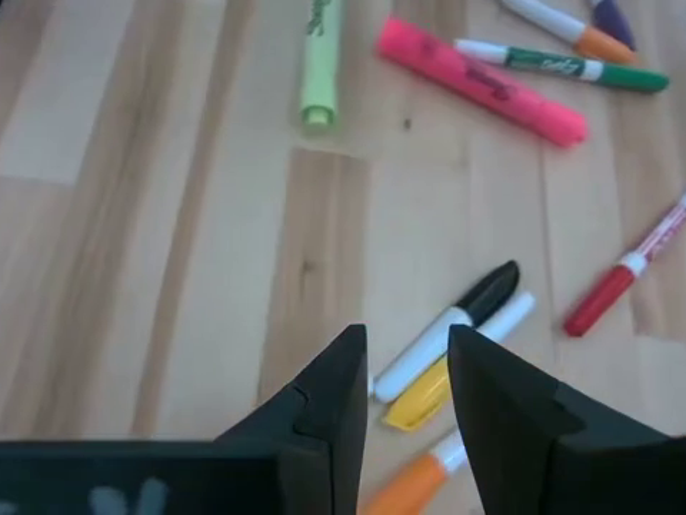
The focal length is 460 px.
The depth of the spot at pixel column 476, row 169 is 0.237 m.
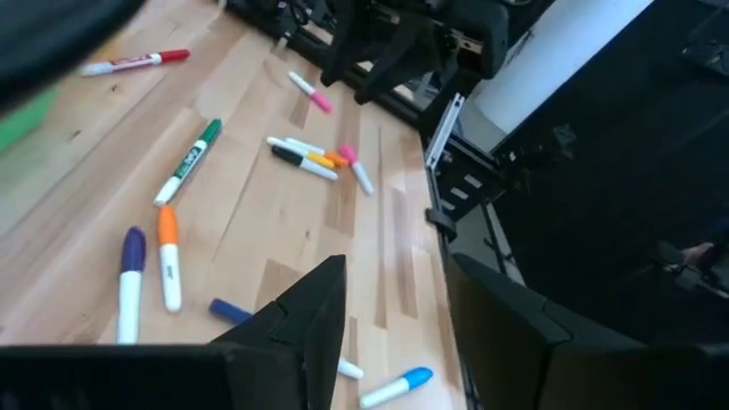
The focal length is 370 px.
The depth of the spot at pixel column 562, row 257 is 2.237 m.
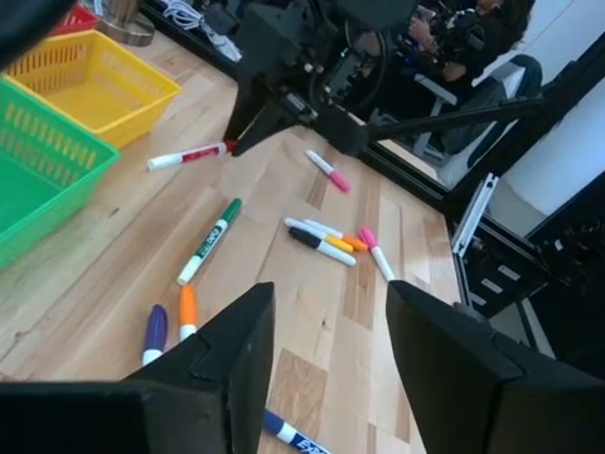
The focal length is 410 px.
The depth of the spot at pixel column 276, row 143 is 0.598 m.
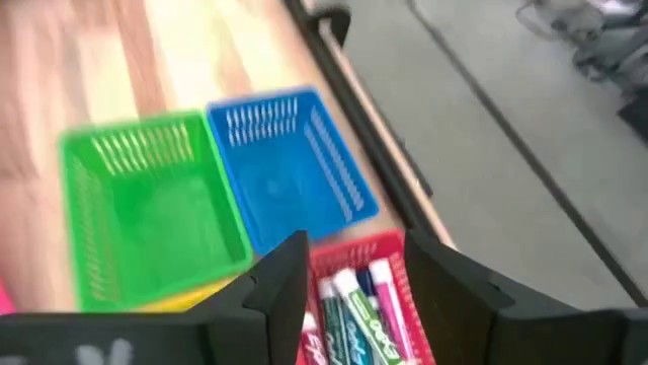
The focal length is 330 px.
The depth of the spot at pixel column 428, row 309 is 0.087 m.
